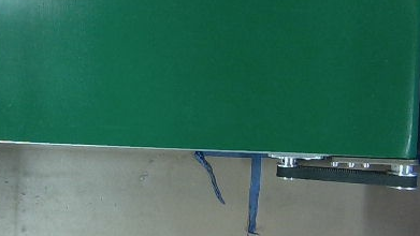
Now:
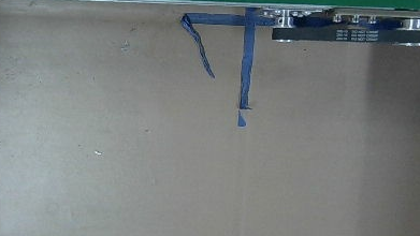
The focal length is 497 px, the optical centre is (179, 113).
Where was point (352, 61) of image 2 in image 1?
[350, 190]
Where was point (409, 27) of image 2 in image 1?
[399, 172]
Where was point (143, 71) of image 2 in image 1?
[160, 198]
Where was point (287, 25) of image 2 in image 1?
[290, 166]
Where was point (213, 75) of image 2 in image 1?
[223, 202]
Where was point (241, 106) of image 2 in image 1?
[249, 230]
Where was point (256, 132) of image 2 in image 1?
out of view
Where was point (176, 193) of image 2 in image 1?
out of view
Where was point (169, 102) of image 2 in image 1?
[183, 226]
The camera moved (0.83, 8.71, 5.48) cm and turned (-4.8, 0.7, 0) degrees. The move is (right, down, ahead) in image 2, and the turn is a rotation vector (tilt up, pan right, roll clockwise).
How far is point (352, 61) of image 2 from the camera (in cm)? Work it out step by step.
Same point in image 1: (350, 190)
Lens distortion: small
Without the rotation = (350, 190) rotated by (4.8, -0.7, 0) degrees = (342, 148)
Disparity in y = 148 - 61 = 87 px
Pixels from centre = 148 - 113 = 35 px
Depth = (focal length · move down - pixels from centre · move ahead) / disparity = (497 · 8.71 - 35 · 5.48) / 87 = (4328.87 - 191.8) / 87 = 4137.07 / 87 = 47.6 cm
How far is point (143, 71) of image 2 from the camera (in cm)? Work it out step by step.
Same point in image 1: (160, 198)
Lens distortion: small
Without the rotation = (160, 198) rotated by (4.8, -0.7, 0) degrees = (154, 156)
Disparity in y = 156 - 71 = 85 px
Pixels from centre = 156 - 113 = 43 px
Depth = (focal length · move down - pixels from centre · move ahead) / disparity = (497 · 8.71 - 43 · 5.48) / 85 = (4328.87 - 235.64) / 85 = 4093.23 / 85 = 48.2 cm
